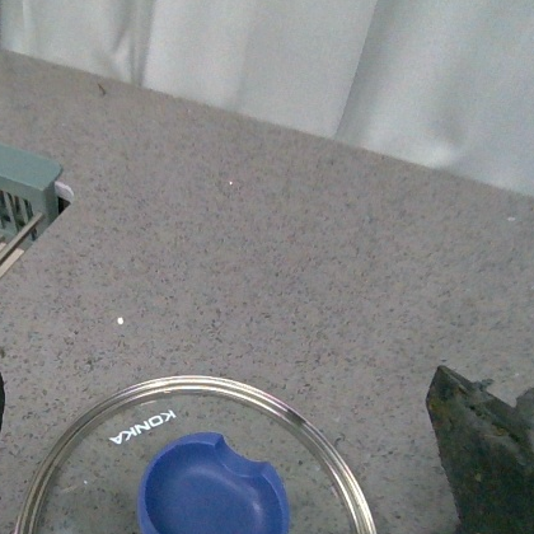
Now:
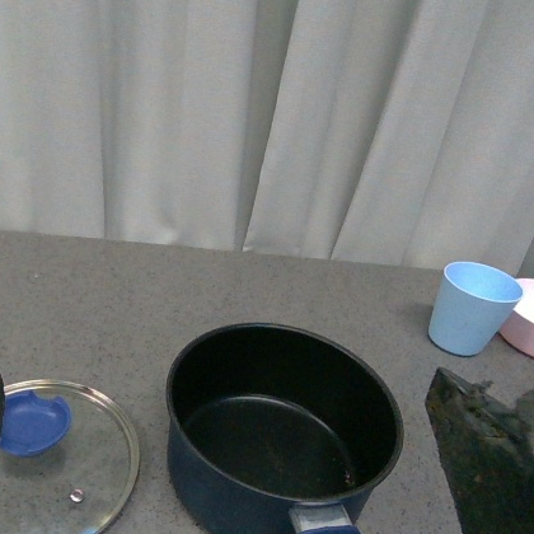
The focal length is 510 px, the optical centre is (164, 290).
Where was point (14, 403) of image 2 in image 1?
[189, 454]
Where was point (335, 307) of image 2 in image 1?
out of view
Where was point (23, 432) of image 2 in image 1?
[197, 522]
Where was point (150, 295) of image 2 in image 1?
[403, 253]
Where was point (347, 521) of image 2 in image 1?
out of view
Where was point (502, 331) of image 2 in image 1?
out of view
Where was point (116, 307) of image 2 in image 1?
[348, 263]
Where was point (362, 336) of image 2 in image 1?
out of view
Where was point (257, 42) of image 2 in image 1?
out of view
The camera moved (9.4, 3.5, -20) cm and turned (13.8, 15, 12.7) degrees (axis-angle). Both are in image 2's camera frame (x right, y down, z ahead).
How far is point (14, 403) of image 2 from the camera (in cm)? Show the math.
In image 1: (189, 454)
Lens distortion: small
Corrected for the turn = (189, 454) rotated by (-13.8, -15, -12.7) degrees = (105, 611)
Parallax in y = 611 − 403 = 208 px
Pixels from centre = 611 − 290 = 321 px
Depth = (focal length × move down − pixels from centre × move ahead) ÷ parallax = (510 × 3.5 − 321 × (-20)) ÷ 208 = (1785 − (-6420)) ÷ 208 = 8205 ÷ 208 = 39.4 cm
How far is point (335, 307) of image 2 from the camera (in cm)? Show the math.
In image 1: out of view, so can't triangulate
Depth by eye ≈ 62.2 cm
